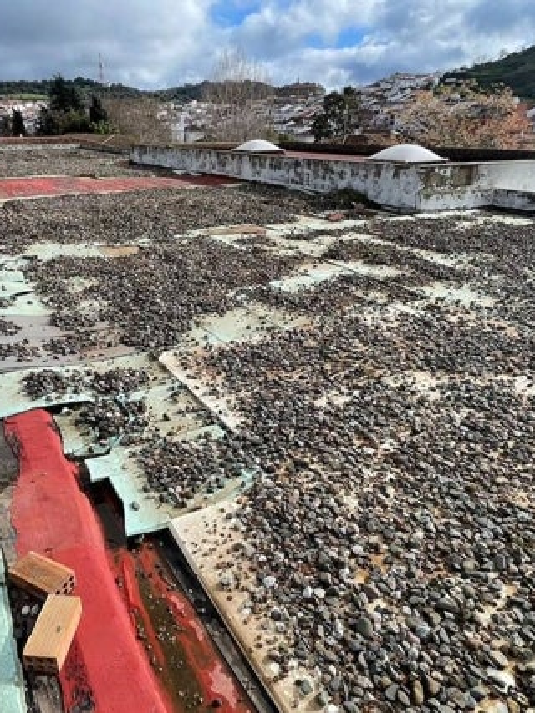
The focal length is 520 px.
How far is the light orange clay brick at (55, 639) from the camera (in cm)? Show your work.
Edge pixels: (65, 594), (37, 672)
Actual span ≈ 37.9 cm
Apparent span = √((65 − 37)² + (672 − 594)²) = 83 px
Depth = focal length × actual span / apparent span = 520 × 37.9 / 83 = 237.4 cm
